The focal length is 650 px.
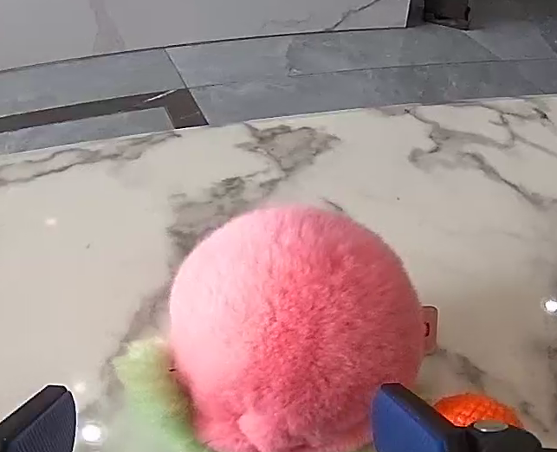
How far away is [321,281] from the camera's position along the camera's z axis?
0.588 feet

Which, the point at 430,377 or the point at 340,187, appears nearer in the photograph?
the point at 430,377

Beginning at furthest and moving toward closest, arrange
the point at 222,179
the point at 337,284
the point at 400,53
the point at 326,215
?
the point at 400,53 > the point at 222,179 > the point at 326,215 > the point at 337,284

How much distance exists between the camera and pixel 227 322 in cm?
18.3

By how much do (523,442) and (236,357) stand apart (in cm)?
9.6

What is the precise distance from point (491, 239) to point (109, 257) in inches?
7.37

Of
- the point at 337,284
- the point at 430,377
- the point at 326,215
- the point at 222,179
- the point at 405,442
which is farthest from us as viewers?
the point at 222,179

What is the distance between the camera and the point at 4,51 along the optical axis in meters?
1.224

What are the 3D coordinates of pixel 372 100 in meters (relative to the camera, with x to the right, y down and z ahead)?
(0.188, -0.251, 1.269)

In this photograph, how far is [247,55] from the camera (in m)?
1.367

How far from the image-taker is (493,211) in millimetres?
335

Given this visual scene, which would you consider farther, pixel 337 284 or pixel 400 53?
pixel 400 53

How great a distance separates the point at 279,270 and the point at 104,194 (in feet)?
0.544

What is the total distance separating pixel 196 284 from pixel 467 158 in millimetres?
234

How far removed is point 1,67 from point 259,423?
1267mm

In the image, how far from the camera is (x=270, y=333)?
177mm

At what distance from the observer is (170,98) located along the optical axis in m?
1.209

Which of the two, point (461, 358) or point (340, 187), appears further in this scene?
point (340, 187)

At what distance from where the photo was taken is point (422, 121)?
401 millimetres

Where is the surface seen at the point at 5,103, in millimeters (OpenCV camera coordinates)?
(-525, -241, 1160)

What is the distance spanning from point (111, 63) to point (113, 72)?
1.75 inches

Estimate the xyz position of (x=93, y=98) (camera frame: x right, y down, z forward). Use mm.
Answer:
(-350, -247, 1188)

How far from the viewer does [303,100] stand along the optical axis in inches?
48.85
